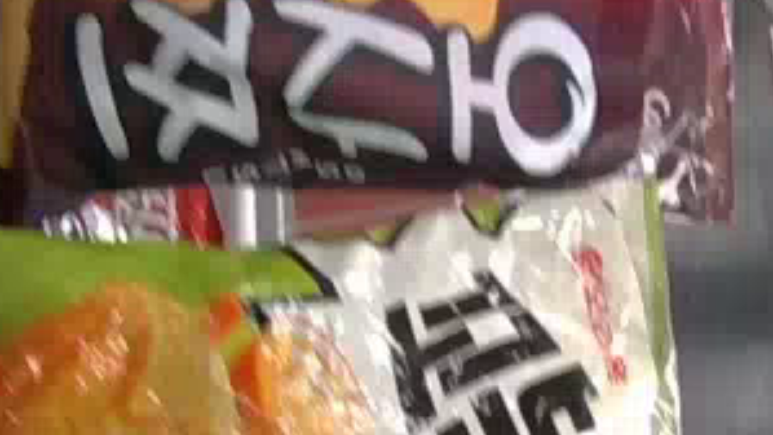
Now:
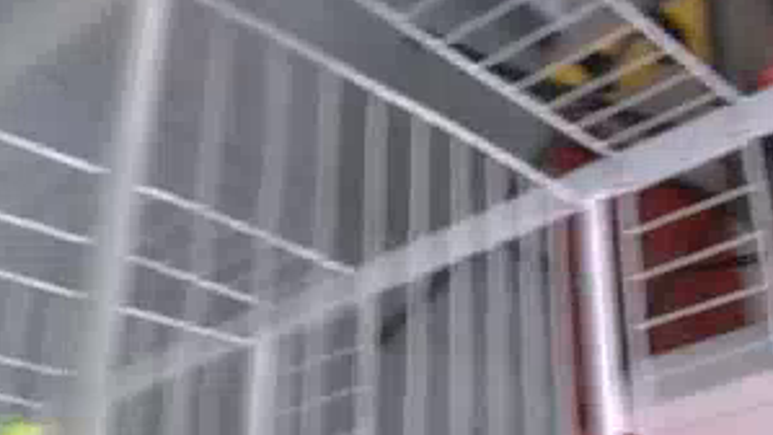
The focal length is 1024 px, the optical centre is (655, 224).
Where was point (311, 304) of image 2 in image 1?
out of view
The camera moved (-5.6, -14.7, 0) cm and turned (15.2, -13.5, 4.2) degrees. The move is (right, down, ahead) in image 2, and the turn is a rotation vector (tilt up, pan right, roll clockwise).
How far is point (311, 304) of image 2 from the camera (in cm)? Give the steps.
In image 1: out of view, so can't triangulate
Depth by eye ≈ 62.6 cm
